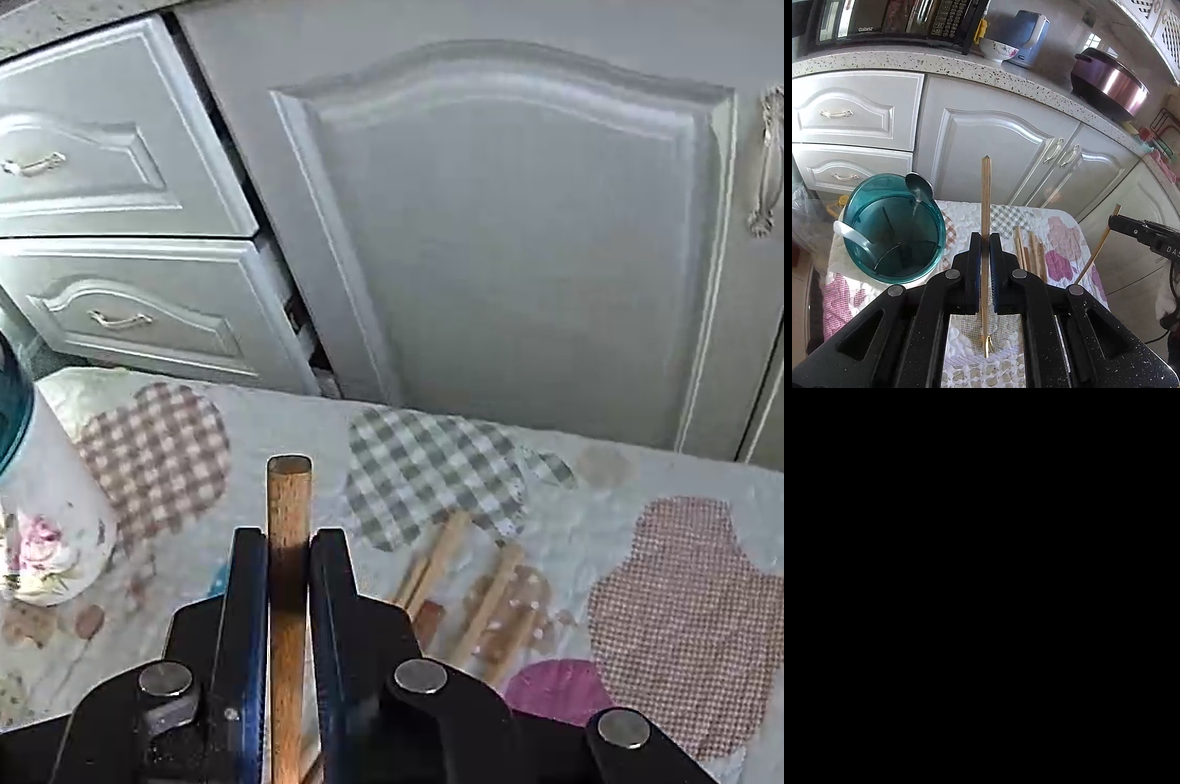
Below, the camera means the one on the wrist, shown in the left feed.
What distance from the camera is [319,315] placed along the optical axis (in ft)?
2.114

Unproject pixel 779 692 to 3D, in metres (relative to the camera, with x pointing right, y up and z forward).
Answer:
(0.187, -0.136, 0.242)

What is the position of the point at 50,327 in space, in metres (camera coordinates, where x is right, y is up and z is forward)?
(-0.468, 0.090, 0.814)

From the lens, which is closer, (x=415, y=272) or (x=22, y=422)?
(x=22, y=422)

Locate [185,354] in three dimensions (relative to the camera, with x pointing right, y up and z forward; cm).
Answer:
(-23.9, 4.4, 73.4)

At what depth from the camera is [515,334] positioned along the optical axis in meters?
0.568

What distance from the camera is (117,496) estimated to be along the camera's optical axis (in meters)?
0.390

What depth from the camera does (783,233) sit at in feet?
1.262

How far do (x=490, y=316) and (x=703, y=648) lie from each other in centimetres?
35.2

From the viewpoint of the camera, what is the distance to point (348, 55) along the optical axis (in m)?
0.399

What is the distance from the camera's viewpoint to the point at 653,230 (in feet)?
1.412

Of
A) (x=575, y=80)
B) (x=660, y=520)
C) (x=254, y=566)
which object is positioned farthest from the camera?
(x=575, y=80)

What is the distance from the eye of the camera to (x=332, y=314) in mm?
639

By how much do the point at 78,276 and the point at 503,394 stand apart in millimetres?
494

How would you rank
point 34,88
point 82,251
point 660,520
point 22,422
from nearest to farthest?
1. point 22,422
2. point 660,520
3. point 34,88
4. point 82,251

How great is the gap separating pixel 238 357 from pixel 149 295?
0.119 m

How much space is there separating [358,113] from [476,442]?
0.812ft

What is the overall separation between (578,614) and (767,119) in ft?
0.996

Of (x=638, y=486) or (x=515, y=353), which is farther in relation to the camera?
(x=515, y=353)

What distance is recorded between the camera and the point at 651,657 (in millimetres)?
272

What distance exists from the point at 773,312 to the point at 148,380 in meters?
0.476

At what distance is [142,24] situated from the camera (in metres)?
0.396

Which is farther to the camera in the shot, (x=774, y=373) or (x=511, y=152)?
(x=774, y=373)
